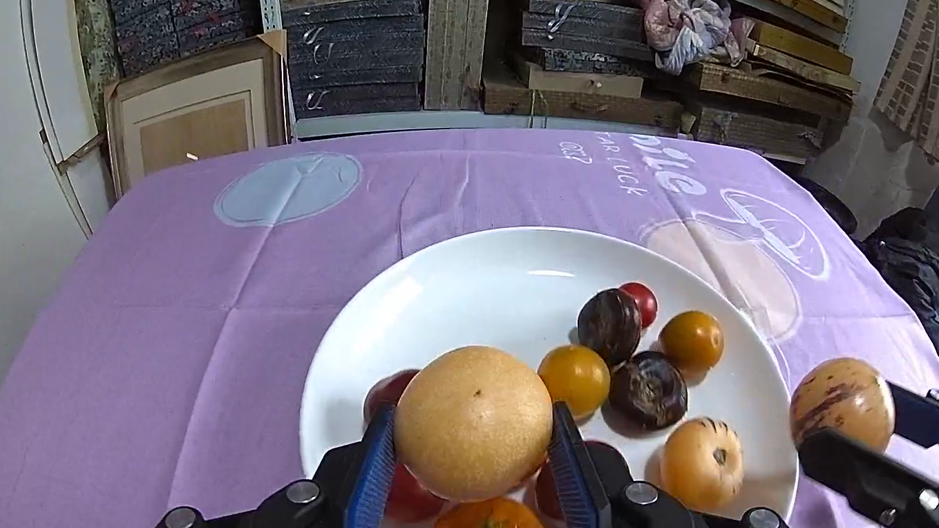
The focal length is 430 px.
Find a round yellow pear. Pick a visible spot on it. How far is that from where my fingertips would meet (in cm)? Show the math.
Where the fingertips would meet: pixel (473, 415), depth ≈ 13.1 cm
Round yellow pear: pixel (473, 442), depth ≈ 9.7 cm
Ahead = object depth - fingertip depth = 9.7 - 13.1 = -3.4 cm
Right of the fingertips ≈ 0.0 cm
Down from the fingertips ≈ -0.2 cm
Straight-line distance = √(ahead² + right² + down²) = √((-3.4)² + 0.0² + (-0.2)²) = 3.4 cm
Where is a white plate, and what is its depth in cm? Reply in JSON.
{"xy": [513, 276], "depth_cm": 27.9}
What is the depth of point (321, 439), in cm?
17.8
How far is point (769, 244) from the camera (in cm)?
36.0
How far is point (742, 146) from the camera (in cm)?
111.5
